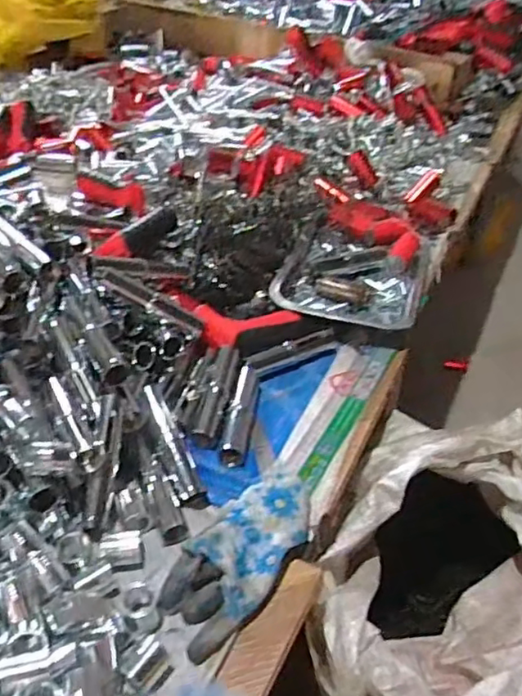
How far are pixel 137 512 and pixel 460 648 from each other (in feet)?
1.15

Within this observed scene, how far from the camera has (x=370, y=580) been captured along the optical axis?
0.59 m

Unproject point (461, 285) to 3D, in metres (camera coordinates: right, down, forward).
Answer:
(0.584, -0.176, 1.827)

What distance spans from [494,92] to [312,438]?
113.5 cm

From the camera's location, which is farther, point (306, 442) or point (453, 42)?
point (453, 42)

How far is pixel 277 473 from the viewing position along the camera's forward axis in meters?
0.56

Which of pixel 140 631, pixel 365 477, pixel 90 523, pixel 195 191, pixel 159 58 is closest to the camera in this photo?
pixel 140 631

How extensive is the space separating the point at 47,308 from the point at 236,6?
1635 millimetres

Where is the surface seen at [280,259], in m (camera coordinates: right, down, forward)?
(0.025, -0.115, 0.823)

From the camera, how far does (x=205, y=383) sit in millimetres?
655

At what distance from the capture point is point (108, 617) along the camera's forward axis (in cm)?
45.1

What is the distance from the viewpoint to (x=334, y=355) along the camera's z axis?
2.446 feet

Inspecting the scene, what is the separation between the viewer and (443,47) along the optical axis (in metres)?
1.39

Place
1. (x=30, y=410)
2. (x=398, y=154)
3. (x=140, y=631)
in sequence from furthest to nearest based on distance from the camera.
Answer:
(x=398, y=154)
(x=30, y=410)
(x=140, y=631)

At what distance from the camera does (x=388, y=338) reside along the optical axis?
29.80 inches

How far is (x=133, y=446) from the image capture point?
23.42 inches

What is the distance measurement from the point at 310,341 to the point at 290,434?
0.14 meters

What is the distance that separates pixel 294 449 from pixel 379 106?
85.5 cm

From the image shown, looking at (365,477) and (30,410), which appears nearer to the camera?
(30,410)

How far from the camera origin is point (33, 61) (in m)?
1.57

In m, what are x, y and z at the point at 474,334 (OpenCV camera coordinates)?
(0.612, -0.034, 1.780)

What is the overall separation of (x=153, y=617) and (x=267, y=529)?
0.12m

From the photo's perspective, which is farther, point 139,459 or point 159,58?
point 159,58
